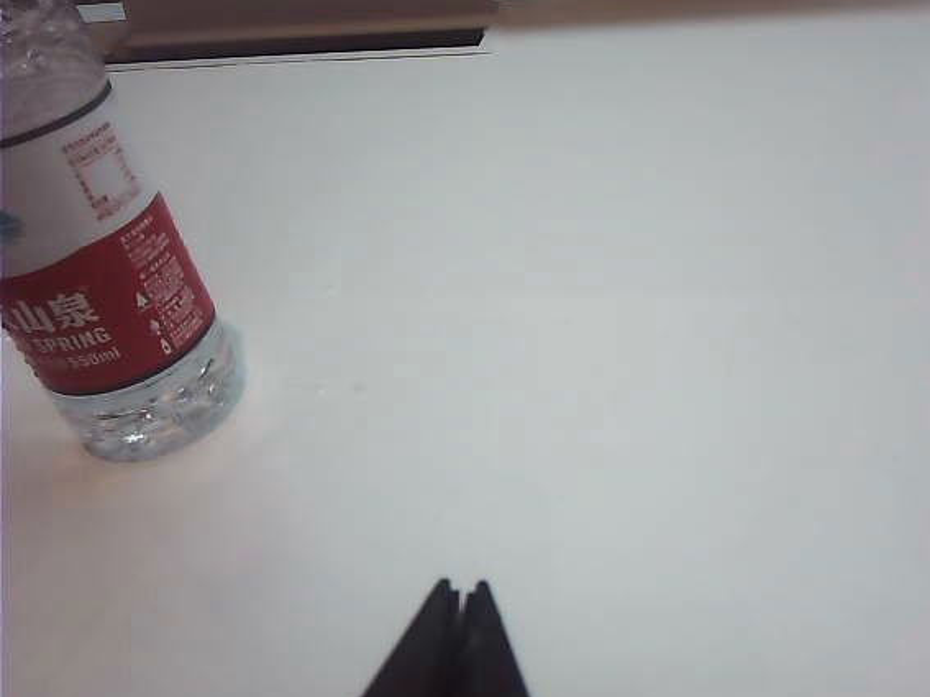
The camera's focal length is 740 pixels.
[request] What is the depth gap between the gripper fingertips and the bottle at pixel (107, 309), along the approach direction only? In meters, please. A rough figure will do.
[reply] 0.15 meters
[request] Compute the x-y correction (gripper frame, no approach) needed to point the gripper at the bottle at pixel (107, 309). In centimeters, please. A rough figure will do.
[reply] left: 13 centimeters, down: 4 centimeters
